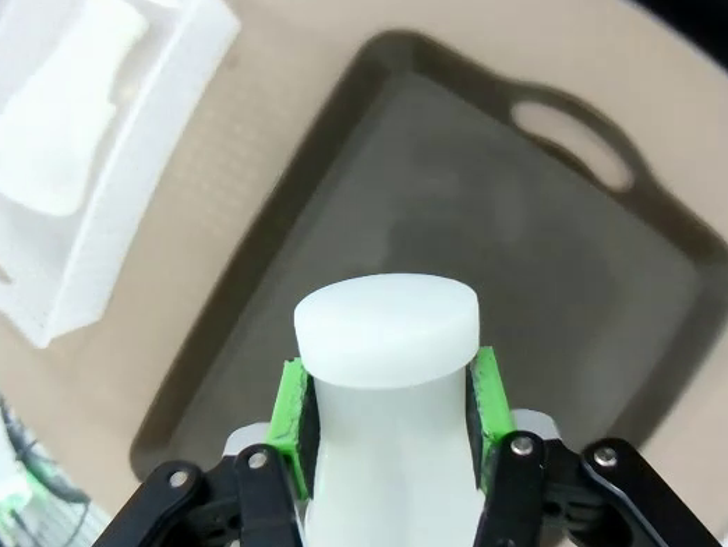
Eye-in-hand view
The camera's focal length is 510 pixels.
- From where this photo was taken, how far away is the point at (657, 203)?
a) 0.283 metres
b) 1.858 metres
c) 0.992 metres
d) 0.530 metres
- a)
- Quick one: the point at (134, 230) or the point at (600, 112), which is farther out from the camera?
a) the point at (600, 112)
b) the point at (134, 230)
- b)
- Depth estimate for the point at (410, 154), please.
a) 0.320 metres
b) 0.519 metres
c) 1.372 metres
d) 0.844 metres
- a)
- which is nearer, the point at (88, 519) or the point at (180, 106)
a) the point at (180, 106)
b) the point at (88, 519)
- a)
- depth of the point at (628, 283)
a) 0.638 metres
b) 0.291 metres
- b)
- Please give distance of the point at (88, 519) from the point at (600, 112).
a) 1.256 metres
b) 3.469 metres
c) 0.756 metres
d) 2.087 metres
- c)
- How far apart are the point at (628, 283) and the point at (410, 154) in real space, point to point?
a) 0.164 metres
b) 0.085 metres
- a)
